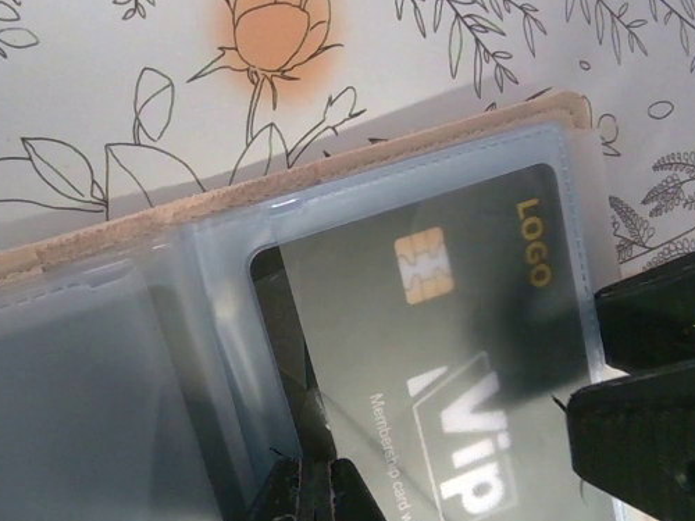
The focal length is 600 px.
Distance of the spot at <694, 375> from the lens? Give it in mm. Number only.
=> 82
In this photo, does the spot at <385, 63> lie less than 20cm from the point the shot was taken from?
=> Yes
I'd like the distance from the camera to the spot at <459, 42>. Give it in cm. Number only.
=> 11.0
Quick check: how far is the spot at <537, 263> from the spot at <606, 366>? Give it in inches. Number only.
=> 1.1
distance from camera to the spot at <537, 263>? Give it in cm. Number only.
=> 10.3
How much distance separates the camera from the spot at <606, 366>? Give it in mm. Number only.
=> 114
